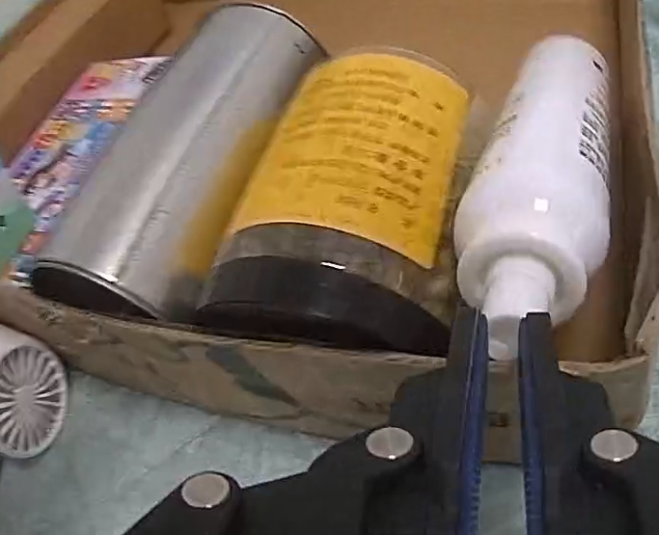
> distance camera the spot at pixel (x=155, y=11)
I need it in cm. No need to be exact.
About 45cm from the camera.
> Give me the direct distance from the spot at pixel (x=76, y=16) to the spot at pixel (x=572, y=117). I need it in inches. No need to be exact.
It's about 15in.
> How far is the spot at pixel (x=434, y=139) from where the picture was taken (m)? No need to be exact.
Close to 0.19m.
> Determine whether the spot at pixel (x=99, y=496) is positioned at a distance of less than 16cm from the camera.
No
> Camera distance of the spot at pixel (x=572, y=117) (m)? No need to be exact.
Maybe 0.18m.
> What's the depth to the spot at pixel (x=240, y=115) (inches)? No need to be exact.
Maybe 9in.
